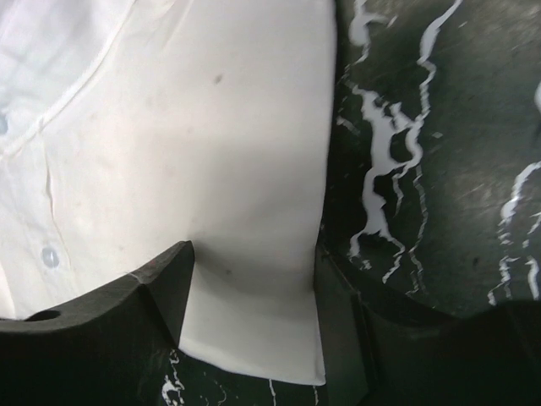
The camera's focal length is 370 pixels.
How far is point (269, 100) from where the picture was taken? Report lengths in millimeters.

Somewhere near 131mm.

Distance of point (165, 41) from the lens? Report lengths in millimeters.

It's roughly 133mm from the lens.

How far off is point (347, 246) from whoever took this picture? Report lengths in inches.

The camera is 6.9in from point (347, 246).

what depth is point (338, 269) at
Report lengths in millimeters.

Depth: 107mm.

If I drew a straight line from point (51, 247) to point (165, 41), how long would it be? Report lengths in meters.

Roughly 0.123m.

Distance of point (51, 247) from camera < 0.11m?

no

